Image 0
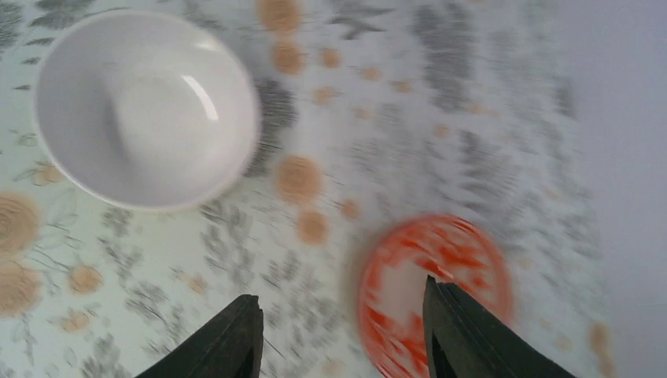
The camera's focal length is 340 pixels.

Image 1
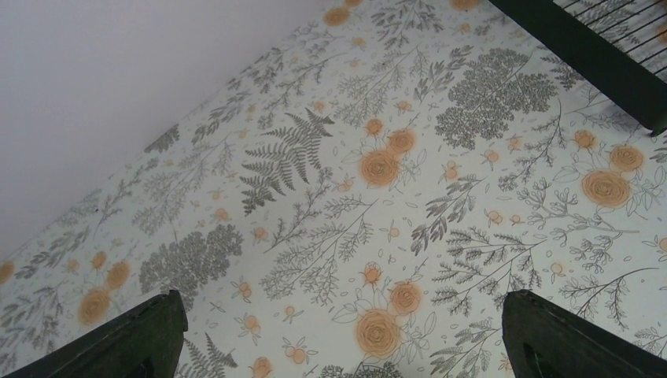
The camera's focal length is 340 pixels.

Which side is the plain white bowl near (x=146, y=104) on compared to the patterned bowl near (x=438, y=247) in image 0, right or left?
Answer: Left.
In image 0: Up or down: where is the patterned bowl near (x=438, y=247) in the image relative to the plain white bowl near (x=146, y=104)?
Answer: Down.
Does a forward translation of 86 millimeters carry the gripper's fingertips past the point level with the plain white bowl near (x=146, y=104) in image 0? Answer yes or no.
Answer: No.
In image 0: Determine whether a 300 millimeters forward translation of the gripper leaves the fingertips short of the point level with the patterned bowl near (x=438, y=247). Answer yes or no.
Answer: No.
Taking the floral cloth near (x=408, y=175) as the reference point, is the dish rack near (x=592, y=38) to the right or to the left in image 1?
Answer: Right.
